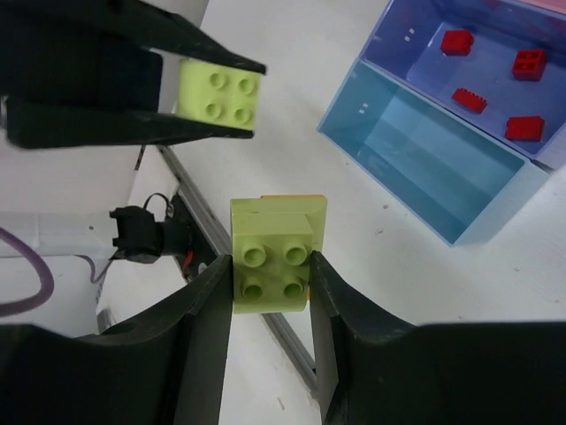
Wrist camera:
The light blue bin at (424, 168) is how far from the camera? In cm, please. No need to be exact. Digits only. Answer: 33
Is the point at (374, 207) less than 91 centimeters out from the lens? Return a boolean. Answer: True
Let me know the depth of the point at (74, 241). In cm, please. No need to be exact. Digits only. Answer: 48
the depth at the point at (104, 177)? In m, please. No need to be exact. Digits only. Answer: 0.83
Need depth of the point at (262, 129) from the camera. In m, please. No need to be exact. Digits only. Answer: 0.51
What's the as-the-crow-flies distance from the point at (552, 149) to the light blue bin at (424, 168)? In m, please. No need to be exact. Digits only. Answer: 0.12
